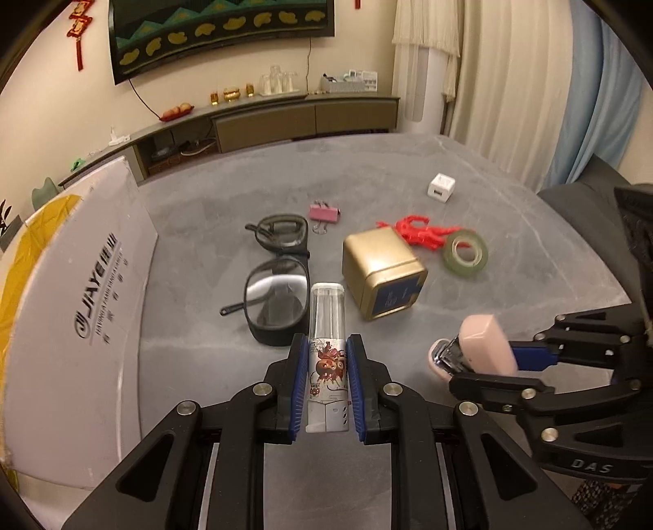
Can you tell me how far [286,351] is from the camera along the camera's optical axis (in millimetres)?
178

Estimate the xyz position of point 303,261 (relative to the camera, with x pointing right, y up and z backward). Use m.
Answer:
(-0.019, 0.012, -0.203)

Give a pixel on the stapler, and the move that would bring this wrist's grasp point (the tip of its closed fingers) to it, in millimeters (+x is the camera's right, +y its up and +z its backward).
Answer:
(481, 351), offset (77, -2, 28)

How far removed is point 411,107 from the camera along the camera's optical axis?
135.7 cm

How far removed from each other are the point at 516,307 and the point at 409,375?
0.457ft

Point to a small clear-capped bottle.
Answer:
(328,326)

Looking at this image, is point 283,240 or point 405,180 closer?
point 283,240

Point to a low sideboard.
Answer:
(286, 118)

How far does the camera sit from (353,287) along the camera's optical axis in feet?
0.635

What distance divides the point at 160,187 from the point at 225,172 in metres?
0.143

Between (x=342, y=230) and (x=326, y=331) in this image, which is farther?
(x=342, y=230)

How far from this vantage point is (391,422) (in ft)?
0.220

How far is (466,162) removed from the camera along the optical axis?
0.434 metres

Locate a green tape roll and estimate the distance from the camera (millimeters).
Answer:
(465,255), 239 millimeters

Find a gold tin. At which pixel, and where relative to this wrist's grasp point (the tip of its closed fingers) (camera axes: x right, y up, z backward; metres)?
[381,271], offset (0.037, 0.038, -0.033)

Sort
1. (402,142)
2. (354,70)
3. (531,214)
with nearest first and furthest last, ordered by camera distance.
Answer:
(531,214) → (402,142) → (354,70)

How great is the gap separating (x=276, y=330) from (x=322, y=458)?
0.093 m

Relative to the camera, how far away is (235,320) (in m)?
0.196

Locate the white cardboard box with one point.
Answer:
(82,294)

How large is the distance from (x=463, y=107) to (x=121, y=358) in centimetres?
205.0

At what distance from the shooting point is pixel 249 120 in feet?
3.716

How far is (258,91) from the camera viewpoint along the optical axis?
1.284 meters

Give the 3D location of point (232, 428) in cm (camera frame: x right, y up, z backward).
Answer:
(-2.7, -4.4, -5.9)
